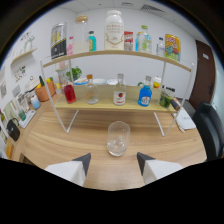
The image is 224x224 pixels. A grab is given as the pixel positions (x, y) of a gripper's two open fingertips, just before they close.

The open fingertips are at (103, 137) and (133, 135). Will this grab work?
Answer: Yes

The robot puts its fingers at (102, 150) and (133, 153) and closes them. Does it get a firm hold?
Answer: No

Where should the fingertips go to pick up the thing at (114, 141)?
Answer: [[105, 134], [132, 137]]

